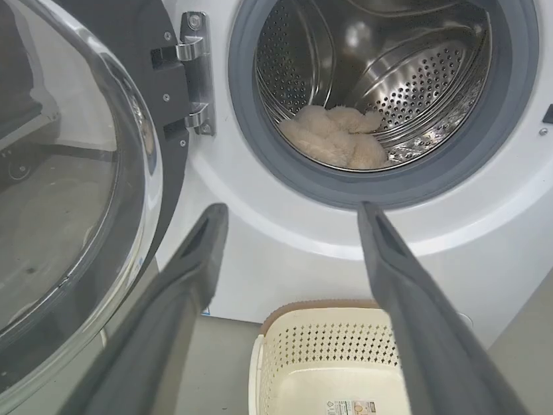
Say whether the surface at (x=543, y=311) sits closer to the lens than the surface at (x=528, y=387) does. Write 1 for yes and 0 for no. 0
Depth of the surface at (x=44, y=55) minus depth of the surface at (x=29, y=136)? -4.5 centimetres
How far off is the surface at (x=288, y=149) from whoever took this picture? 49.4 centimetres
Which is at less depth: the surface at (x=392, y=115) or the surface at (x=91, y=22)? the surface at (x=91, y=22)
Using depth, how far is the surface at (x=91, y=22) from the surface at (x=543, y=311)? 94.3 centimetres
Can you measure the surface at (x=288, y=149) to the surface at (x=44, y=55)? 33.1 centimetres
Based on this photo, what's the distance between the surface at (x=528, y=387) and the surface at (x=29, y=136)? 81.0 centimetres
